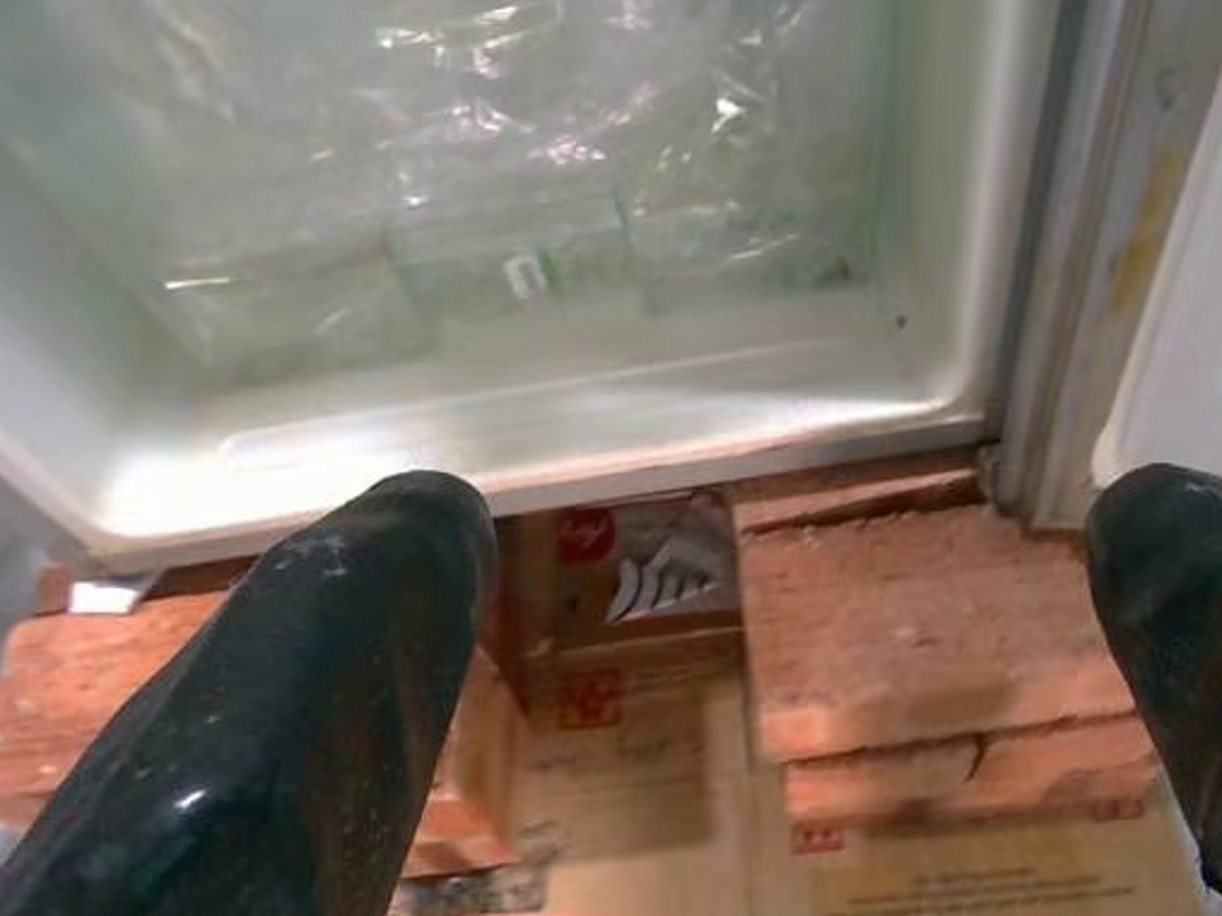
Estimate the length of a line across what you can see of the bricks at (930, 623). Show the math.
True size ≈ 10.1 cm
Endpoints: (914, 512), (947, 737)
Size in pixels = √((947 − 914)² + (737 − 512)²) = 227 px
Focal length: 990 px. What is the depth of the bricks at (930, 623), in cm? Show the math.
Depth = focal length × true size / size in pixels = 990 × 10.1 / 227 = 44.0 cm
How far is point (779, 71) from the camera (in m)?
0.402
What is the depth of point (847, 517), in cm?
46.5
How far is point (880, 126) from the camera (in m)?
0.428
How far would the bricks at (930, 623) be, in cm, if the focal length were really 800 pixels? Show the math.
Depth = focal length × true size / size in pixels = 800 × 10.1 / 227 = 35.6 cm
